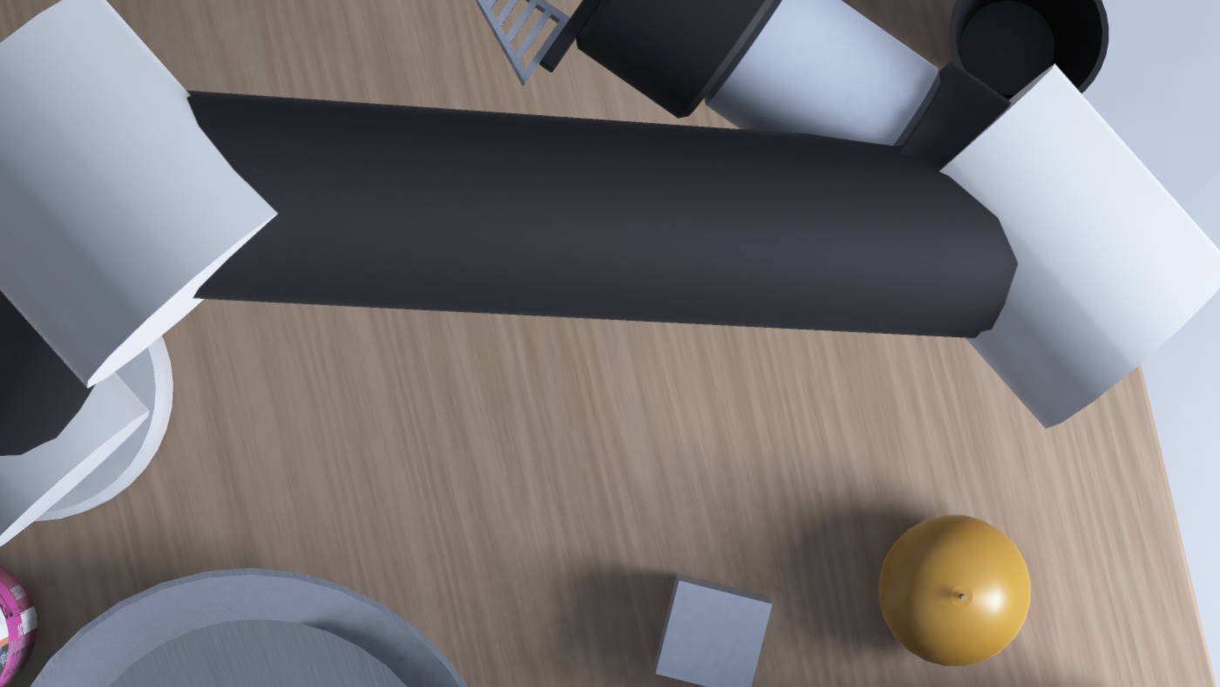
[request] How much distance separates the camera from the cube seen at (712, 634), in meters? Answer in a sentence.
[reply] The depth of the cube seen at (712, 634) is 1.55 metres.
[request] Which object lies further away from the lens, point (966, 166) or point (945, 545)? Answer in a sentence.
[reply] In this photo, of point (966, 166) and point (945, 545), the more distant one is point (945, 545).
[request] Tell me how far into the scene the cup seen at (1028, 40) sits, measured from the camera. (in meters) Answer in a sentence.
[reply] The cup seen at (1028, 40) has a depth from the camera of 1.58 metres.
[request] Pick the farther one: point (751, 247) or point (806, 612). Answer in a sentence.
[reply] In this photo, of point (751, 247) and point (806, 612), the more distant one is point (806, 612).
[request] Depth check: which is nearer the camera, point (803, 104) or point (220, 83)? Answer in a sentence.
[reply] Checking point (803, 104) against point (220, 83), the one with less depth is point (803, 104).
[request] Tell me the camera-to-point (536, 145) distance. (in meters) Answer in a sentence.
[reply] In this image, the depth of point (536, 145) is roughly 1.18 metres.
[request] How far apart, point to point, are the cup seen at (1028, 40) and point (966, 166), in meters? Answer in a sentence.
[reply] The estimated distance from point (966, 166) to the cup seen at (1028, 40) is 0.38 metres.
